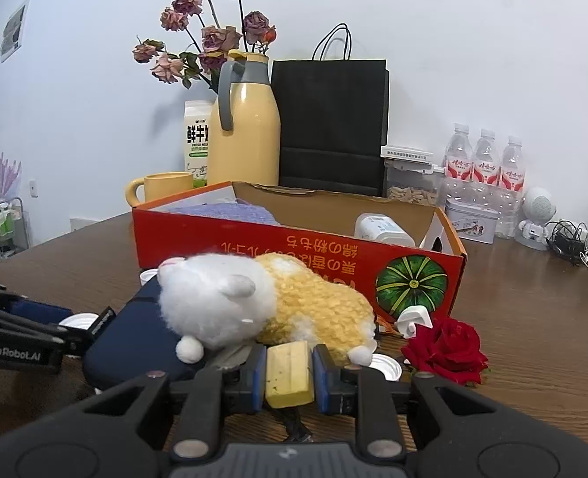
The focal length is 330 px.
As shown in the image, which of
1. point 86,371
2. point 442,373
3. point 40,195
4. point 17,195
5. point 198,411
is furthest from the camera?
point 17,195

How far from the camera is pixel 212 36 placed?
561 millimetres

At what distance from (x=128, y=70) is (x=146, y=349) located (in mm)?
1098

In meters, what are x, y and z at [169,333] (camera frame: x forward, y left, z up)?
(0.175, 0.072, -0.053)

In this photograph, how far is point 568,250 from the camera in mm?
521

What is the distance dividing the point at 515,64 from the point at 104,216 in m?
1.385

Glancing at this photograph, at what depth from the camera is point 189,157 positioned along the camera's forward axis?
69.4cm

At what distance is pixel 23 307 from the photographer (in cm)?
18.6

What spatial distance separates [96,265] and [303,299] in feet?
0.978

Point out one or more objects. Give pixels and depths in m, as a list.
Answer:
- narrow yellow block (289, 373): 0.111 m
- red rose (448, 347): 0.187 m

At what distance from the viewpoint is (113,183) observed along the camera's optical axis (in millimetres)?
1056

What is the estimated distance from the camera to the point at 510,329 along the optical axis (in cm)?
26.4

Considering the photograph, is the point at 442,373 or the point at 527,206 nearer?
the point at 442,373

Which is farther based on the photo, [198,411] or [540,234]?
[540,234]

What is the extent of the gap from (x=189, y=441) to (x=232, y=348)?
0.401 feet

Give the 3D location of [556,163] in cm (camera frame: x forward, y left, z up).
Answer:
(56.6, -60.3, 19.5)

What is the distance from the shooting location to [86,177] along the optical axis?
43.57 inches

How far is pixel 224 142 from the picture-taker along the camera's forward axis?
1.853 feet
